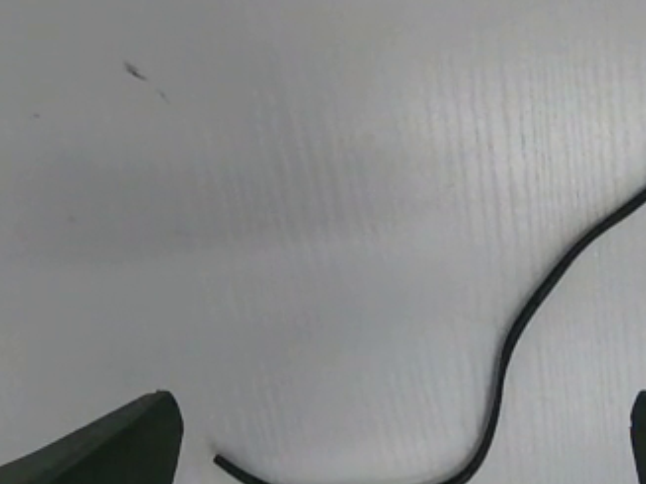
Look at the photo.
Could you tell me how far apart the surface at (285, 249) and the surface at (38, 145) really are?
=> 83 mm.
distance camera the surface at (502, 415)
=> 266 mm.
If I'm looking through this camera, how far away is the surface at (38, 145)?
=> 257 mm.
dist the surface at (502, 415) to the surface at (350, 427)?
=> 54 mm.
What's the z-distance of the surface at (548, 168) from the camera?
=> 253 mm.
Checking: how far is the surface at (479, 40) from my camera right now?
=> 248 mm.
